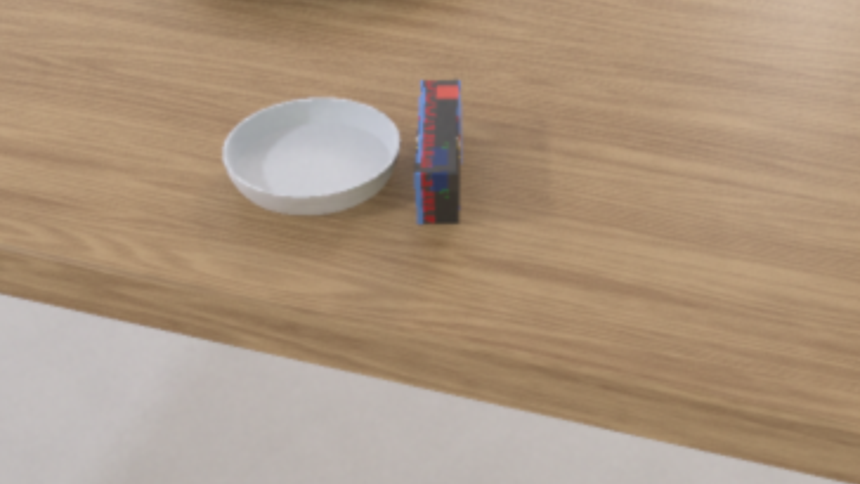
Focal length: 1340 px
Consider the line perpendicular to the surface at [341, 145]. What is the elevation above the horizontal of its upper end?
90 deg
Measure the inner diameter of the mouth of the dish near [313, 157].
0.074 meters
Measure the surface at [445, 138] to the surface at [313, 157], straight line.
0.070 meters
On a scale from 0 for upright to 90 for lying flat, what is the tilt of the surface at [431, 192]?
0 deg
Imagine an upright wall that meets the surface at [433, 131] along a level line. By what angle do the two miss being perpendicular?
0 deg
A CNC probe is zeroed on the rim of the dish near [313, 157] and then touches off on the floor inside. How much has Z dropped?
0.011 meters
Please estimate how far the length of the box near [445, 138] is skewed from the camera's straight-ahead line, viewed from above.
4 deg
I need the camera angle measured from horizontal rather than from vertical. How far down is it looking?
38 deg
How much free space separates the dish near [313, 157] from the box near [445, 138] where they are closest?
0.009 meters
